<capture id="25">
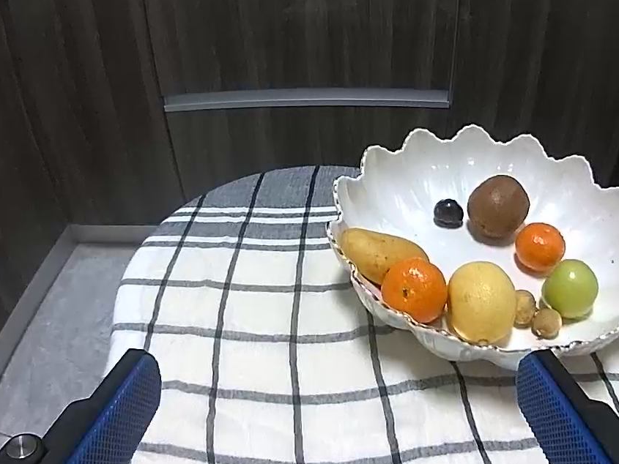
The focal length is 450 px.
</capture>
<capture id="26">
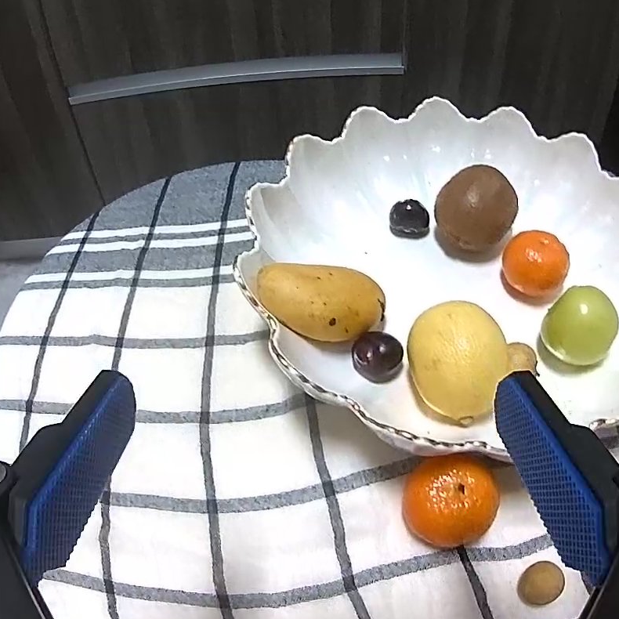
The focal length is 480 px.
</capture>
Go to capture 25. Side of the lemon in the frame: right.
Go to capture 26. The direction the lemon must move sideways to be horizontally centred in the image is left.
